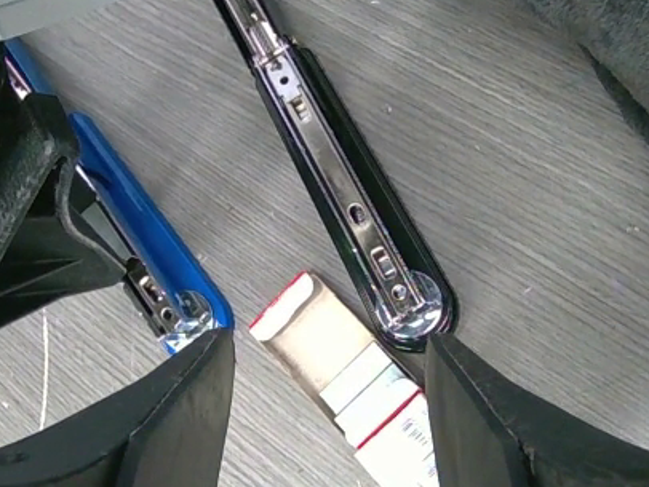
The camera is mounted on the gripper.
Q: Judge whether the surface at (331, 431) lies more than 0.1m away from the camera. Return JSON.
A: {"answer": true}
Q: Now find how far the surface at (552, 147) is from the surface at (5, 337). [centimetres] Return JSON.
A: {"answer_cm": 29.2}
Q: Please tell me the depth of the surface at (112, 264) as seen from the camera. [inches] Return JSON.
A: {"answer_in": 10.4}
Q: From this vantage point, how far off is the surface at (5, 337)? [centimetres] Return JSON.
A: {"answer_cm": 33.7}
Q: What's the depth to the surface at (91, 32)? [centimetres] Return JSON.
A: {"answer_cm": 35.0}
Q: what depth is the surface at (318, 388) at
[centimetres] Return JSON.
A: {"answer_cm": 28.0}
